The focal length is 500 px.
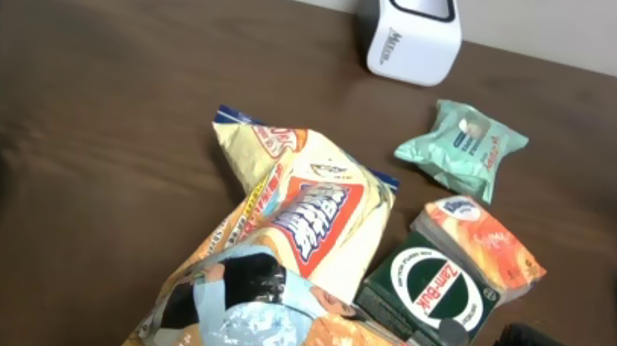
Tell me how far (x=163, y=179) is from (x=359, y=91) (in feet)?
0.76

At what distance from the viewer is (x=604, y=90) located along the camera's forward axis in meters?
0.67

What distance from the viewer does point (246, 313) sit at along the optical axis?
0.18 m

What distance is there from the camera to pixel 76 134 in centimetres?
31.6

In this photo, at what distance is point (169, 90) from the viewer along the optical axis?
1.260 ft

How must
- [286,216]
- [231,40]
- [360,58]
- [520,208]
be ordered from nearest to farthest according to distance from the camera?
[286,216] → [520,208] → [231,40] → [360,58]

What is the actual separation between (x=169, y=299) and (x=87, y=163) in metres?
0.15

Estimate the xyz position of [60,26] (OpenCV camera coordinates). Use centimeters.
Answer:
(-21.2, -12.6, 39.9)

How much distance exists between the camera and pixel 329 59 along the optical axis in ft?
1.65

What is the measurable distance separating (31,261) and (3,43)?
213 millimetres

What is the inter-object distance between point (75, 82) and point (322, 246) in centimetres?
23.9

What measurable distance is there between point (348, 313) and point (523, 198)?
28.5 cm

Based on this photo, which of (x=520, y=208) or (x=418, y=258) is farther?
(x=520, y=208)

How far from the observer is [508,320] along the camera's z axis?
1.064ft

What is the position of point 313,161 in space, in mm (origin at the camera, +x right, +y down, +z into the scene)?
(2, -6, 281)

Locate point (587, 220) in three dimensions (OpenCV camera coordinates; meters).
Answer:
(0.229, 0.040, 0.437)

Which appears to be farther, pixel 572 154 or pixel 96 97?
pixel 572 154

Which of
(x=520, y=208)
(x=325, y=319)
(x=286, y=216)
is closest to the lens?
(x=325, y=319)

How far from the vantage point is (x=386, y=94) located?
19.15 inches

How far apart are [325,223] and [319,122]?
0.19 m

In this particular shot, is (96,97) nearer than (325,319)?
No

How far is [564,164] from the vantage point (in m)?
0.50

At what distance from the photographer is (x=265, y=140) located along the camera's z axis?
10.96 inches
